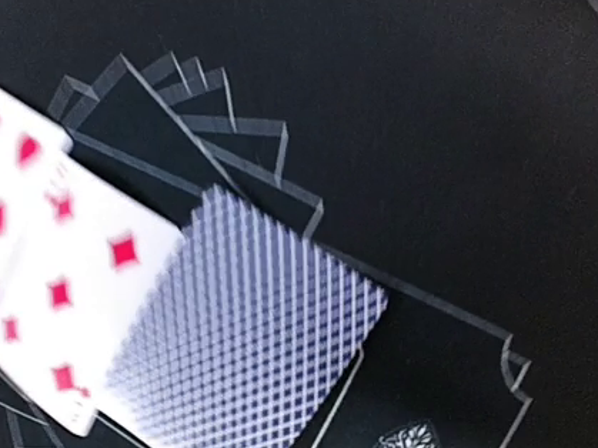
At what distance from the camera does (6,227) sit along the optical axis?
165 millimetres

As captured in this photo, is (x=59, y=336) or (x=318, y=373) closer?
(x=318, y=373)

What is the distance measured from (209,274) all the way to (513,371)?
0.093m

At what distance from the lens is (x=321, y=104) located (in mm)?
143

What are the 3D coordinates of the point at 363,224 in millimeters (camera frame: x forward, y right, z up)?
(137, 18, 0)

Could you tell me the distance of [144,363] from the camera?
0.145 m

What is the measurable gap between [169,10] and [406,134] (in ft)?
0.315

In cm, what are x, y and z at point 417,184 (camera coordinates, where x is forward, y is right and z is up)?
(13.5, 3.4, 1.1)

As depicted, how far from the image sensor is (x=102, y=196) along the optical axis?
0.155 metres

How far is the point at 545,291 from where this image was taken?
12.3cm

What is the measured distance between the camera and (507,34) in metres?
0.133

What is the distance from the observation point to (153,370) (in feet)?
0.472

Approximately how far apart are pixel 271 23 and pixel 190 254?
3.12 inches

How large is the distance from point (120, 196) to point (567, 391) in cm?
15.2

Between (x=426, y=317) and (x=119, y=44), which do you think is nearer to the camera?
(x=426, y=317)

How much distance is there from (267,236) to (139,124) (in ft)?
0.200

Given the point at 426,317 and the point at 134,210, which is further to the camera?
the point at 134,210

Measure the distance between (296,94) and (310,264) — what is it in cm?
5.2

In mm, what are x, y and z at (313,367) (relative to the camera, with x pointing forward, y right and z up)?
(133, 4, -40)

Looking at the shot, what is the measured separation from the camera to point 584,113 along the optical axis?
4.95 inches

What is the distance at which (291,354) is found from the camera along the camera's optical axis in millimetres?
135
